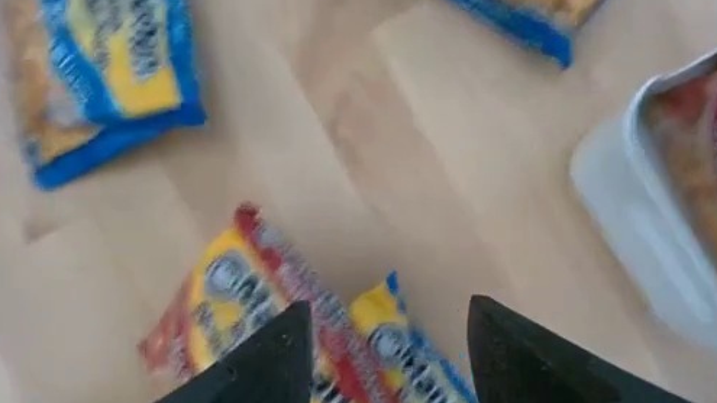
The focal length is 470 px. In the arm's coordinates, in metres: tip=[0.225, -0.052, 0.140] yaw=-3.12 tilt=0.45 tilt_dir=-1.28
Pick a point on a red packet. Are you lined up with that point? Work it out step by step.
Red packet: at (248, 313)
Spot straight below the gripper: (399, 305)
Gap right in the picture ≈ -0.065 m
Gap up in the picture ≈ -0.003 m
Picture right, in the arm's axes = (cos(yaw), sin(yaw)) = (cos(-3.12), sin(-3.12)) = (-1.000, -0.022)
Picture up, in the arm's axes = (-sin(yaw), cos(yaw)) = (0.022, -1.000)
Move = gap right · picture right + gap up · picture up = -0.065 · (-1.000, -0.022) + (-0.003) · (0.022, -1.000) = (0.065, 0.004) m
Target = tip + move = (0.225, -0.052) + (0.065, 0.004) = (0.290, -0.048) m
Length of the move = √(0.065² + 0.004²) = 0.065 m
Lined up (within 0.02 m)? 0.065 ≥ 0.02, so no
